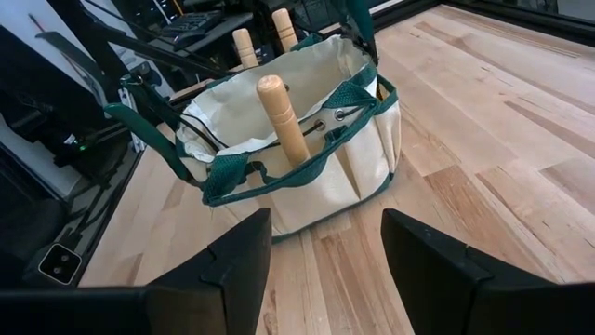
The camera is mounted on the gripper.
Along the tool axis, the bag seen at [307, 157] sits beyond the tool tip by 11.6 centimetres.
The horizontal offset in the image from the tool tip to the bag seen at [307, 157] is 0.8 centimetres to the left.
